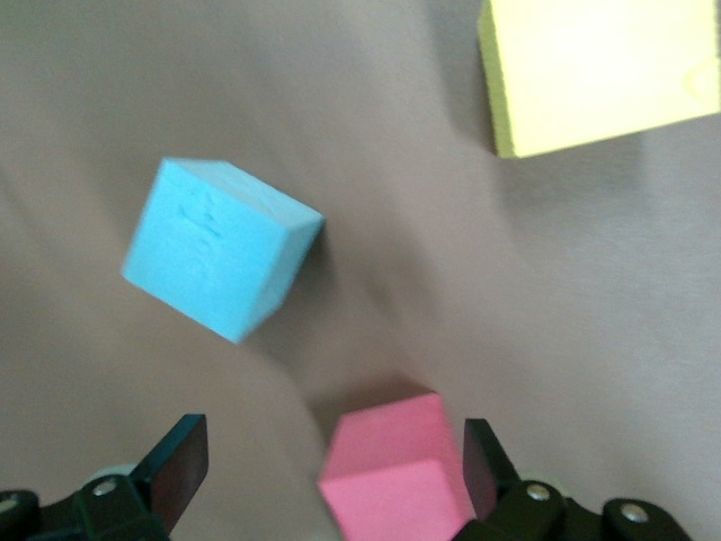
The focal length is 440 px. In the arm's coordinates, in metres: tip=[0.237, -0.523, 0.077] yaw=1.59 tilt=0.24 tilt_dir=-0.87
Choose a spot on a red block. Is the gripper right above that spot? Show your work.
Red block: at (393, 475)
Where the gripper would land: (374, 348)
Error right in the image: about 0.018 m
Error up in the image: about -0.034 m
Image right, in the arm's axes = (cos(yaw), sin(yaw)) = (cos(1.59), sin(1.59)) = (-0.019, 1.000)
Image up, in the arm's axes = (-sin(yaw), cos(yaw)) = (-1.000, -0.019)
Move = error right * image right + error up * image up = 0.018 * (-0.019, 1.000) + (-0.034) * (-1.000, -0.019) = (0.034, 0.019) m
Target = tip + move = (0.237, -0.523) + (0.034, 0.019) = (0.271, -0.504) m
Length of the move = sqrt(0.034^2 + 0.019^2) = 0.039 m
Lined up (within 0.02 m)? 0.039 >= 0.02, so no
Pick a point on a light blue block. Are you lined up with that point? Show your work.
Light blue block: at (220, 247)
Where the gripper would land: (374, 348)
Error right in the image: about -0.056 m
Error up in the image: about 0.068 m
Image right, in the arm's axes = (cos(yaw), sin(yaw)) = (cos(1.59), sin(1.59)) = (-0.019, 1.000)
Image up, in the arm's axes = (-sin(yaw), cos(yaw)) = (-1.000, -0.019)
Move = error right * image right + error up * image up = -0.056 * (-0.019, 1.000) + 0.068 * (-1.000, -0.019) = (-0.067, -0.057) m
Target = tip + move = (0.237, -0.523) + (-0.067, -0.057) = (0.170, -0.580) m
Length of the move = sqrt((-0.067)^2 + (-0.057)^2) = 0.088 m
Lined up (within 0.02 m)? 0.088 >= 0.02, so no
